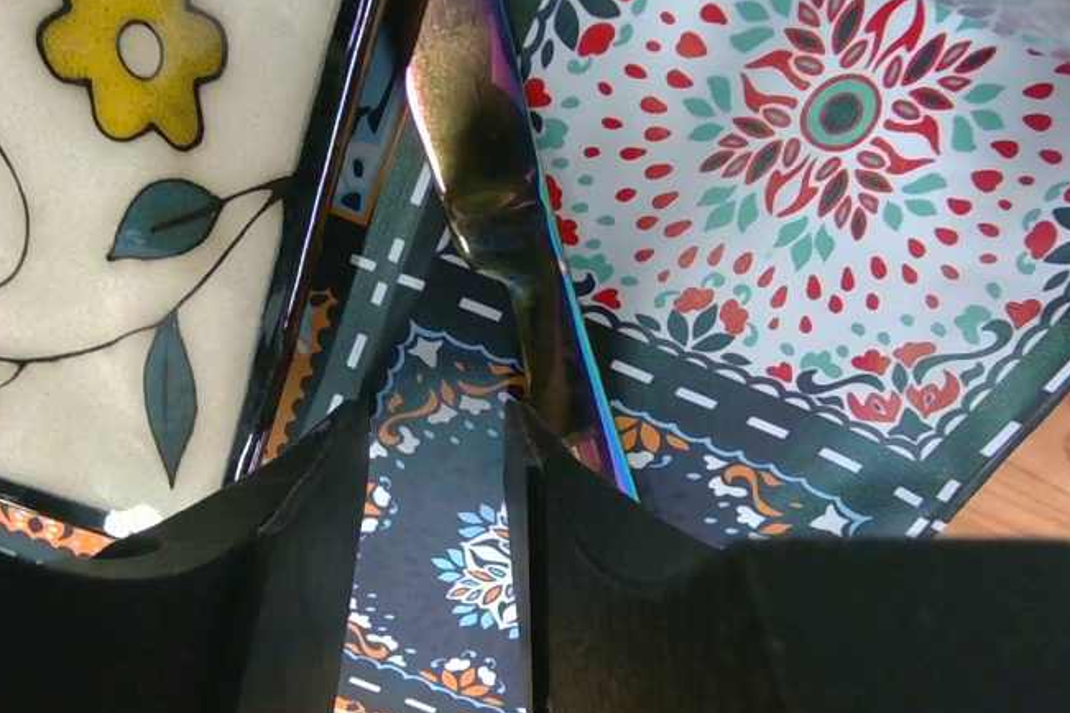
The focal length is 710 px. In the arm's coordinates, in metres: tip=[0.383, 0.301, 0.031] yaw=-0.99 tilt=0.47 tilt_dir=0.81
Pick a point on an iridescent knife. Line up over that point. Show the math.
Iridescent knife: pixel (467, 104)
Where the gripper would land: (437, 409)
Error right in the image ≈ 0.007 m
Error up in the image ≈ 0.064 m
Image right, in the arm's axes = (cos(yaw), sin(yaw)) = (cos(-0.99), sin(-0.99)) = (0.549, -0.836)
Image up, in the arm's axes = (-sin(yaw), cos(yaw)) = (0.836, 0.549)
Move = error right * image right + error up * image up = 0.007 * (0.549, -0.836) + 0.064 * (0.836, 0.549) = (0.057, 0.029) m
Goal = tip + move = (0.383, 0.301) + (0.057, 0.029) = (0.440, 0.330) m
Length of the move = sqrt(0.057^2 + 0.029^2) = 0.064 m
Lined up before the move (within 0.02 m)? 0.064 >= 0.02, so no
